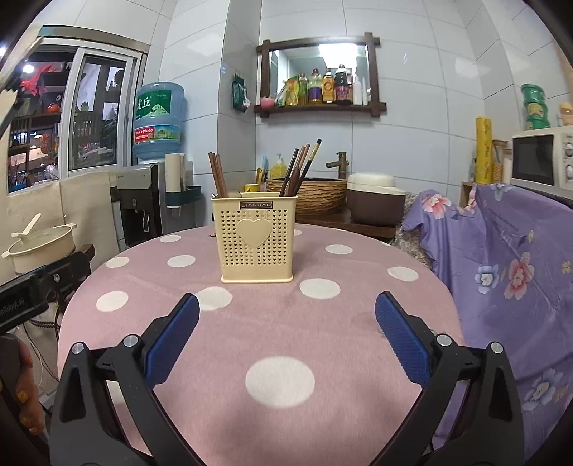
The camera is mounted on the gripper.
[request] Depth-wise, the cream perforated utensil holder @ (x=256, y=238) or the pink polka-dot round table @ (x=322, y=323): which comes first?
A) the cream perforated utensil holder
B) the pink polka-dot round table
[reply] B
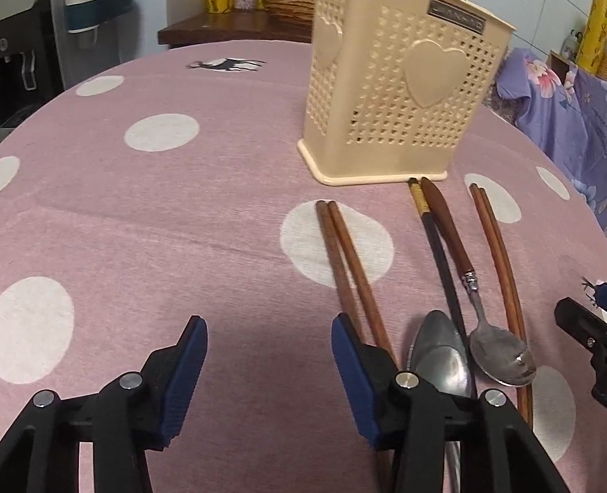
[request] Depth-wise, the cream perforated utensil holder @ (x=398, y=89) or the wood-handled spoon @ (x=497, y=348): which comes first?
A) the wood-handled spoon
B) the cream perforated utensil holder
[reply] A
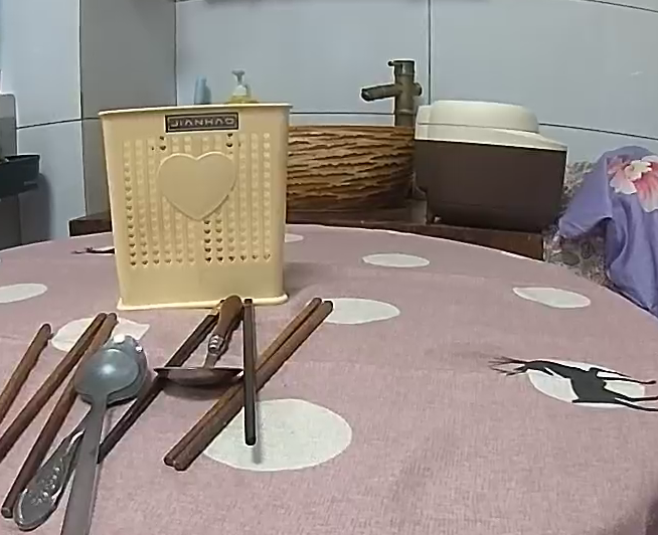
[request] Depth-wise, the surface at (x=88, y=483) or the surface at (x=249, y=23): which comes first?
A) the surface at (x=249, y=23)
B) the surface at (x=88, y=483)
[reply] B
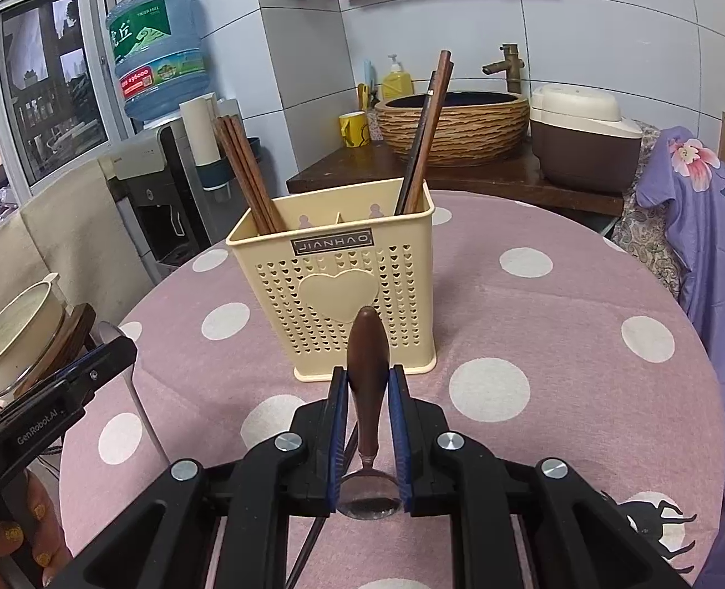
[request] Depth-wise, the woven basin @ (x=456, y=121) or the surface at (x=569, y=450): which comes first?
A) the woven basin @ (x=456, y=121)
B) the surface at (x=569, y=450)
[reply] B
